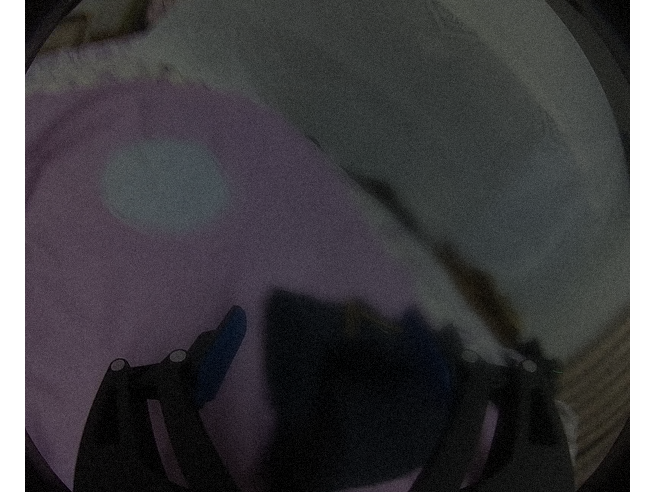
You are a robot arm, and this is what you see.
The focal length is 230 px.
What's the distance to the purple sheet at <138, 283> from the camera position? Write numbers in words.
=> fourteen centimetres
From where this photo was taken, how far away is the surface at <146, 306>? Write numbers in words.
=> thirteen centimetres
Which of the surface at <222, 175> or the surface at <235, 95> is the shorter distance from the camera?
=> the surface at <222, 175>
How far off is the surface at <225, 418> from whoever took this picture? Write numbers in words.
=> twelve centimetres
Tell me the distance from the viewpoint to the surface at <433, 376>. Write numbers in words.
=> seven centimetres
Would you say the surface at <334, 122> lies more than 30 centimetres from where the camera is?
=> yes
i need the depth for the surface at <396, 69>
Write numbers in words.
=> forty-three centimetres
